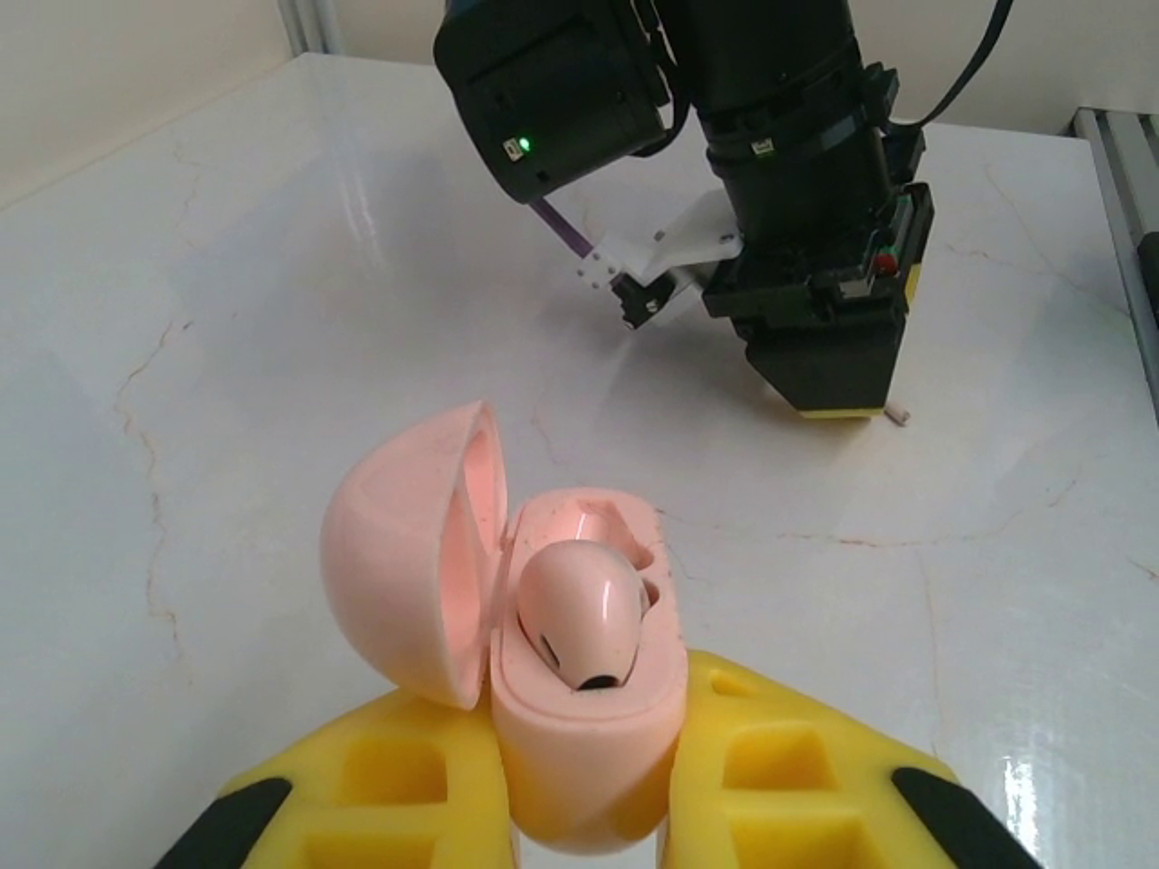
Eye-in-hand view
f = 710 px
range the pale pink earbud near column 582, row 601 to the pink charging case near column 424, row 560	16 mm
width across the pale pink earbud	13 mm
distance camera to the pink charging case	66 mm
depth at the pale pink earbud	70 mm
